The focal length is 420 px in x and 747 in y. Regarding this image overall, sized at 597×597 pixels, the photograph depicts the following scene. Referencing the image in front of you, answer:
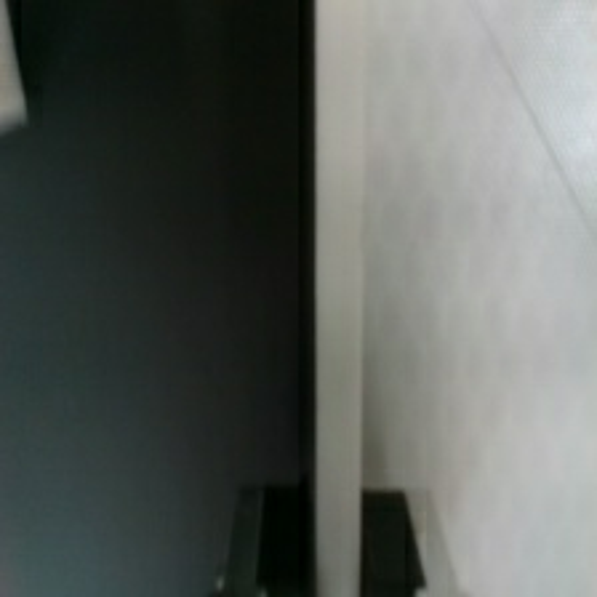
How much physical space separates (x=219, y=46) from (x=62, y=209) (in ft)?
0.13

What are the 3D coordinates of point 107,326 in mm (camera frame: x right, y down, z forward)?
(-45, 4, 98)

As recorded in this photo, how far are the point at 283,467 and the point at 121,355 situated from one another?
0.134 ft

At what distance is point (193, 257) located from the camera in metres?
0.10

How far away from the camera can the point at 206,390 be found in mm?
98

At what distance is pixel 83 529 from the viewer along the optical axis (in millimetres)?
103

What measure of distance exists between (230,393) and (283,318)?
1.6cm

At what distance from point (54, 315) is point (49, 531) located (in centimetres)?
3.1

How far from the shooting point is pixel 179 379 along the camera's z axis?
0.323 feet

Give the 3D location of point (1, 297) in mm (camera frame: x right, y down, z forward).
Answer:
(-68, 0, 95)

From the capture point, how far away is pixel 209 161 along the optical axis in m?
0.09

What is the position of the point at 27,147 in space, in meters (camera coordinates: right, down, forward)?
(-0.060, -0.018, 0.093)

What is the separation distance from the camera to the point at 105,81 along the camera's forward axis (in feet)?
0.30

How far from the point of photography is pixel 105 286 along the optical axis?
0.317 feet

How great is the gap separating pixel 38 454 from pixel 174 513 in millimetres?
33

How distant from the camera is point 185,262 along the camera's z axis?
3.75 inches

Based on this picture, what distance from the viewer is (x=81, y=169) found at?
0.307 ft

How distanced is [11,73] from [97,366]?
0.04m
